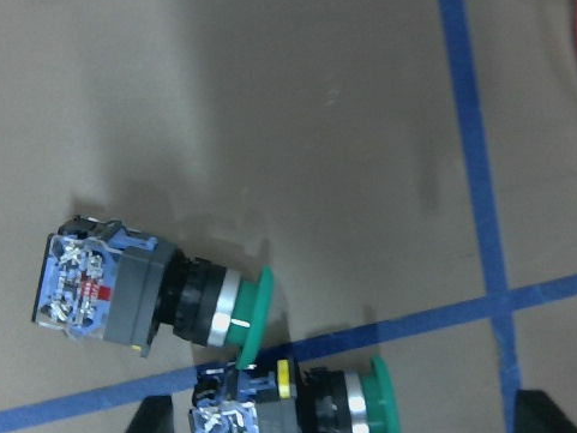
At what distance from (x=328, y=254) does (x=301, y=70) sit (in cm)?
7.4

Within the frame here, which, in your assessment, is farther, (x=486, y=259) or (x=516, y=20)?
(x=486, y=259)

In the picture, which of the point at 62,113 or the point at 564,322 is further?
the point at 564,322

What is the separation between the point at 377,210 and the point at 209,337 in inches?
3.24

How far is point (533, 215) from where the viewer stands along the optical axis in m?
0.23

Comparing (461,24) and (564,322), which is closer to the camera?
(461,24)

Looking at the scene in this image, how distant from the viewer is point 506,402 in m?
0.25

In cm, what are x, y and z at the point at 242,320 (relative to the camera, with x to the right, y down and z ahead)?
(-1.6, 3.7, 19.8)

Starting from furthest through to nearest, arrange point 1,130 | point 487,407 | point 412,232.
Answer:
point 487,407 → point 412,232 → point 1,130

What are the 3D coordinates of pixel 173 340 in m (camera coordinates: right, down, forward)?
(-0.047, 0.050, 0.229)

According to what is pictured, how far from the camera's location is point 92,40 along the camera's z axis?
0.653 feet

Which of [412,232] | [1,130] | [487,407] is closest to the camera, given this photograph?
[1,130]

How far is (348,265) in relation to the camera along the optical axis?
0.750 ft

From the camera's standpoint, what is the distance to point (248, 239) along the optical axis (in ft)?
0.73

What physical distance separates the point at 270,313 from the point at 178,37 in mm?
114

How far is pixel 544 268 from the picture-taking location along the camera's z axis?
9.30 inches

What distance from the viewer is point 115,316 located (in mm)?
190

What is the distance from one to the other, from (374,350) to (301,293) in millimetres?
42

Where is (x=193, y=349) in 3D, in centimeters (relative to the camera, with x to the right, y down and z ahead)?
(-3.9, 5.5, 23.1)

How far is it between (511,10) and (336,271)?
122 mm

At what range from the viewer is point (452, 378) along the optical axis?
24.6 cm

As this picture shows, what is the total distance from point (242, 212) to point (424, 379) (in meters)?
0.11

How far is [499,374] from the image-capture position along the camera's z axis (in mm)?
247
